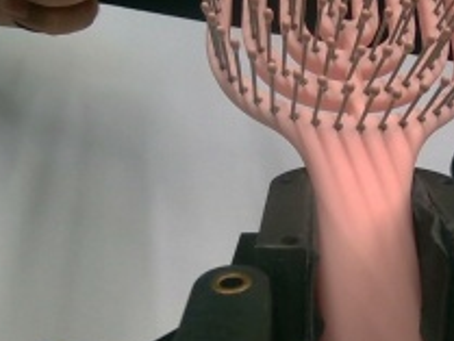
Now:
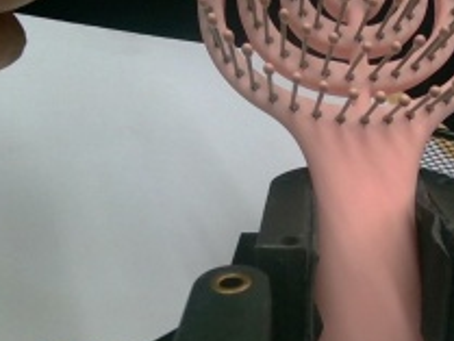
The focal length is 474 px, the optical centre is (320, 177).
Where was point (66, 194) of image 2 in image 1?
[188, 173]
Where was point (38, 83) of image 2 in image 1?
[175, 75]
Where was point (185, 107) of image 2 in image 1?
hidden
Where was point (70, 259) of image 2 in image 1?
[186, 227]
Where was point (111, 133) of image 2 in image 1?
[229, 122]
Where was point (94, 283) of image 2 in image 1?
[202, 249]
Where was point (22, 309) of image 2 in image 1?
[147, 263]
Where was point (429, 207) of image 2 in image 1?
on the gripper
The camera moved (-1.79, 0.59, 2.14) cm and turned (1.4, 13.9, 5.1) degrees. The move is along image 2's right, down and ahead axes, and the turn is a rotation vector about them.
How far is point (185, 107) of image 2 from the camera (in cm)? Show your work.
Match in image 1: hidden, so can't triangulate
Depth ≈ 37.0 cm
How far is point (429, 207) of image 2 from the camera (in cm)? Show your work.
Match in image 1: it moves with the camera, so can't triangulate
Depth ≈ 9.0 cm
